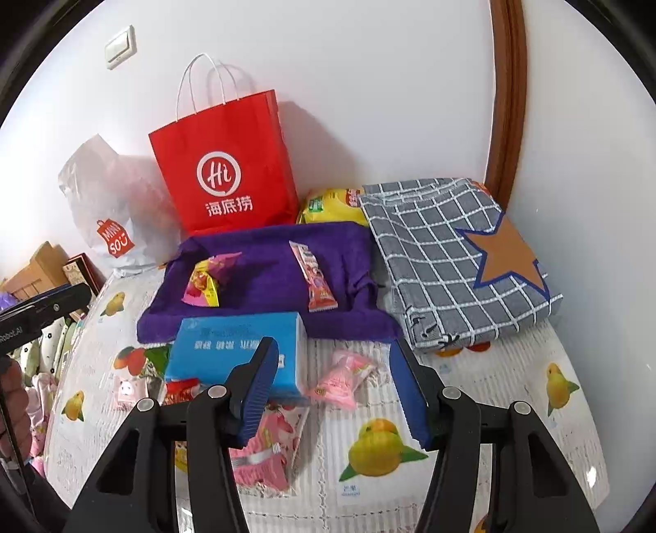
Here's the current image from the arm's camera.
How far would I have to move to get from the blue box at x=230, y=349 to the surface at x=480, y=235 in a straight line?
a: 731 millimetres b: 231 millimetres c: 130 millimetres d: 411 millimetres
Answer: d
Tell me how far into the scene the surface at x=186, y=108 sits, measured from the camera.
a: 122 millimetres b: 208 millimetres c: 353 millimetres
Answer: c
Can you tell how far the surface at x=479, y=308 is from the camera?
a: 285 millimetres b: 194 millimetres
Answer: a
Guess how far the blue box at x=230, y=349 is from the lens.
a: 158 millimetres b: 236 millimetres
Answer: b
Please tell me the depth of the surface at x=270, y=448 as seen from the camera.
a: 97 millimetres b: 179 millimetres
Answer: b
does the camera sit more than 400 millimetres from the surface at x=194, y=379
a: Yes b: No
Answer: b
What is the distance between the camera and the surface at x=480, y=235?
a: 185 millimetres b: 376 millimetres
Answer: b
